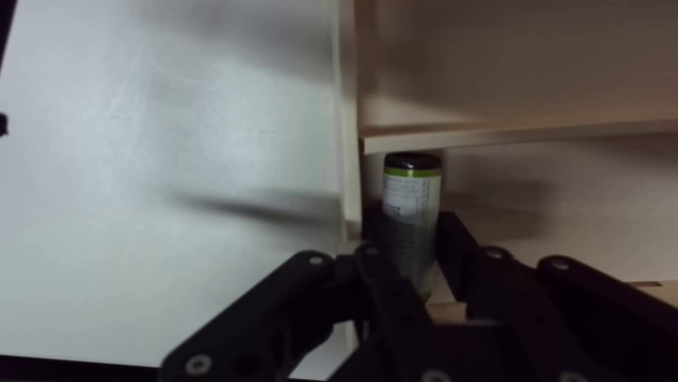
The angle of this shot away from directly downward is 15°.
